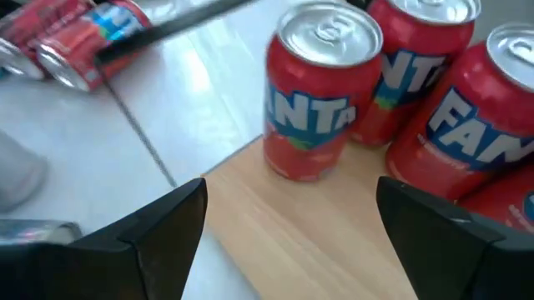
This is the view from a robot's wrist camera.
Prompt: to point at the red Fanta can at (323,58) how must the gripper move in left right and up down
In centimetres, please. Just the number. Positive means right and up.
Response: [1.8, 5.1]

Prompt: If the gripper moves 3 cm in the direction it points, is it still short of the red Fanta can at (323,58), or not? (yes/no)
Response: Yes

Prompt: How far off are the gripper fingertips from the silver can at (22,166)? In centimetres, please. Just the number.
Response: 25.6

